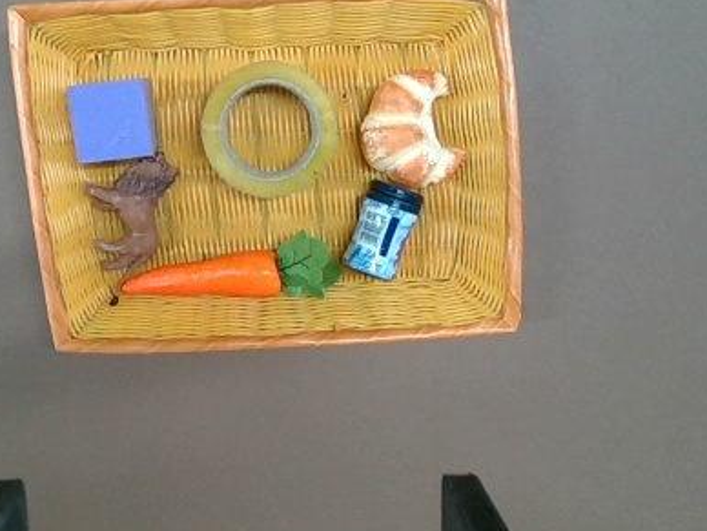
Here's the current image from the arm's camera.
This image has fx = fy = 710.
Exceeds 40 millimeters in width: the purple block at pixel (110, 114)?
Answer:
yep
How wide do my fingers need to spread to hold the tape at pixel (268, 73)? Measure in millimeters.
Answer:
about 114 millimeters
